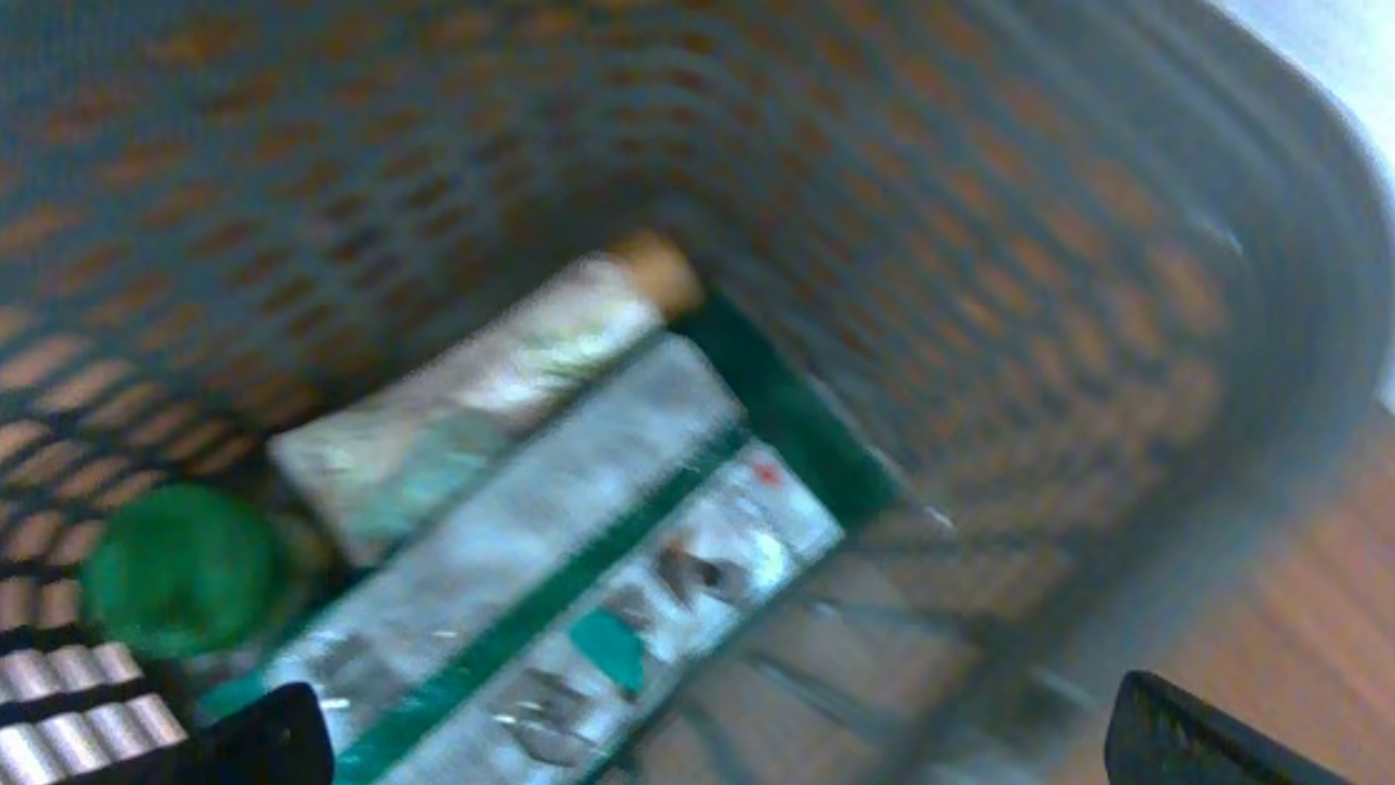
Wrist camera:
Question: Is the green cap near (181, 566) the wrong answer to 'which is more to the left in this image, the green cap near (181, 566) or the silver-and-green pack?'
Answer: no

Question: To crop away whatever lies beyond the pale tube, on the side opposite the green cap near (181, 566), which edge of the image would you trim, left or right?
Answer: right

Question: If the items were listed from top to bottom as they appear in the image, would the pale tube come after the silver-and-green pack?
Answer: no

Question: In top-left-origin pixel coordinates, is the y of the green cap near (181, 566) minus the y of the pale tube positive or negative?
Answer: positive

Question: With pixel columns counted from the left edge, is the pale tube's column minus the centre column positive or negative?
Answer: negative

